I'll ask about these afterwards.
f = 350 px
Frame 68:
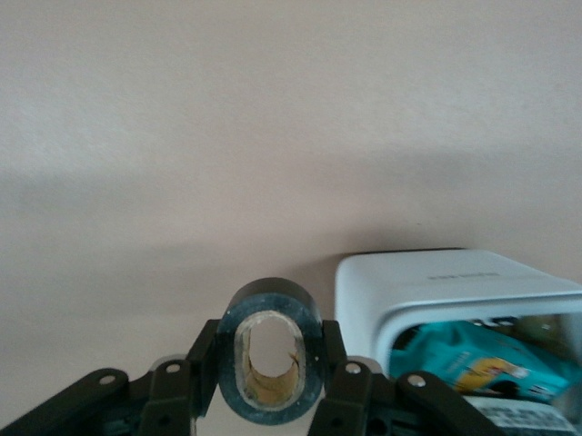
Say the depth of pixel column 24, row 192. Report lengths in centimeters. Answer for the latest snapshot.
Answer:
about 27 centimeters
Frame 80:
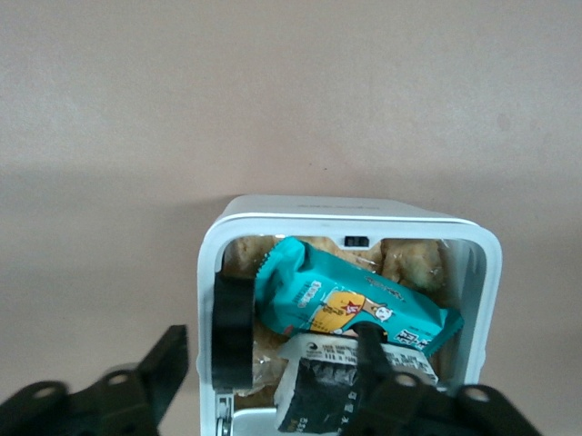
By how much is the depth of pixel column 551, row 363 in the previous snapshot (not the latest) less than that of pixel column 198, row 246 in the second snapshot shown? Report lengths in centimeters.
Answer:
6 centimeters
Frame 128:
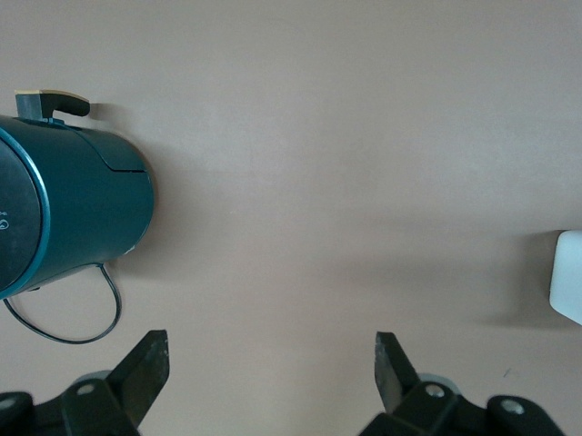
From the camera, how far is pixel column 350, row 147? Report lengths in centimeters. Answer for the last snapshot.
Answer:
about 59 centimeters
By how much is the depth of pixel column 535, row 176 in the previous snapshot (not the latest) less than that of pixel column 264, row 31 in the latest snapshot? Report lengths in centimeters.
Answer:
28 centimeters
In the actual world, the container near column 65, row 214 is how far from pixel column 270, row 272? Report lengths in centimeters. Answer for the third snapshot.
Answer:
about 33 centimeters
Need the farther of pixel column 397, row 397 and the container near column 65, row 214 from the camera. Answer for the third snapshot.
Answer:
the container near column 65, row 214
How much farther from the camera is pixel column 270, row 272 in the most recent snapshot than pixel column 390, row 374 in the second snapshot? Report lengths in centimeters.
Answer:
51 centimeters
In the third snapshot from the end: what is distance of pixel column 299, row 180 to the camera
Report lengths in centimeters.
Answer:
about 28 centimeters
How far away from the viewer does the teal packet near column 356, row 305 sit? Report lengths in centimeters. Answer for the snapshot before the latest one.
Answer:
about 18 centimeters
